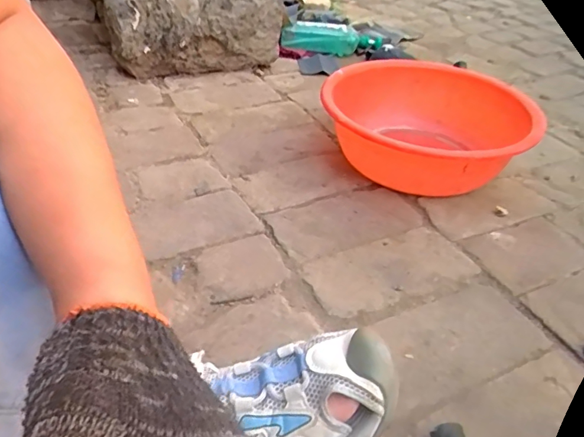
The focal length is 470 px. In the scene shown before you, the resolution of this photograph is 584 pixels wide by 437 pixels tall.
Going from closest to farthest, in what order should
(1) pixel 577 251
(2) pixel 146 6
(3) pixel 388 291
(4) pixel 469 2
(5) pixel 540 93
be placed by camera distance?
1. (3) pixel 388 291
2. (1) pixel 577 251
3. (2) pixel 146 6
4. (5) pixel 540 93
5. (4) pixel 469 2

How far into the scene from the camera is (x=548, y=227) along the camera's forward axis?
28.64 inches

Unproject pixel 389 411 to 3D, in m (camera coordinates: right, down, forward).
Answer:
(0.068, 0.134, 0.328)

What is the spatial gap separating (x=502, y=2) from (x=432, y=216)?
1.338 m

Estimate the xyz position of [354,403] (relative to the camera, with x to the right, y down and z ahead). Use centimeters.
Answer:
(4.3, 12.7, 32.4)

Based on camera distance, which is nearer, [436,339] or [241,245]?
[436,339]

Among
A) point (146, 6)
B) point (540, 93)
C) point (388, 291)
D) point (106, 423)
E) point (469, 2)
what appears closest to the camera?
point (106, 423)

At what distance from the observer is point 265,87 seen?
114.6cm

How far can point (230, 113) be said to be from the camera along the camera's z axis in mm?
1008

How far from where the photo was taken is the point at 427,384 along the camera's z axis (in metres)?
0.507

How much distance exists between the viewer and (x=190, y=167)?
2.709ft

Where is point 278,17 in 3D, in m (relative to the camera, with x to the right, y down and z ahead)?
(-0.035, -0.505, 1.182)

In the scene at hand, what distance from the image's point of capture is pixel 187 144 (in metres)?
0.900

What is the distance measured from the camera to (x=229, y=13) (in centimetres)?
108.8

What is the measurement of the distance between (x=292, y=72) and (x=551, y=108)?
2.052 ft

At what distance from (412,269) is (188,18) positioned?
0.792 metres

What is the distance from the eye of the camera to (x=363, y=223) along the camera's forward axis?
28.15 inches

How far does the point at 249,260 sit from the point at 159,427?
1.618 feet

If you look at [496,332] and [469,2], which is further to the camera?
[469,2]

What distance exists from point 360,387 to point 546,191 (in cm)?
64.1

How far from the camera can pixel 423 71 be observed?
0.917m

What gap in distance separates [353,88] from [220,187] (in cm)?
36.7

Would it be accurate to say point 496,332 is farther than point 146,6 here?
No
